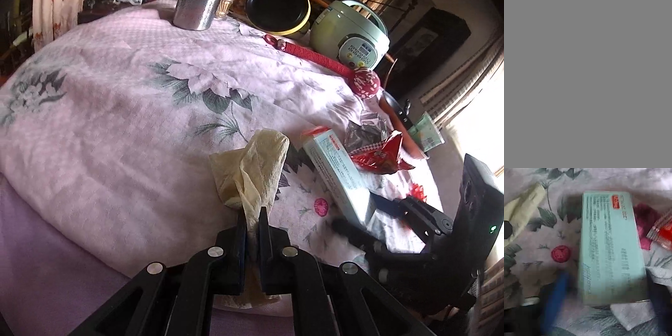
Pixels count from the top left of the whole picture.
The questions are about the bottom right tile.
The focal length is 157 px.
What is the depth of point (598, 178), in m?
0.208
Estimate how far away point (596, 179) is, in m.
0.205
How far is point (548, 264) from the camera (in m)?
0.128
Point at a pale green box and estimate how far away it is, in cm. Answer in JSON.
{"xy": [610, 247], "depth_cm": 11.5}
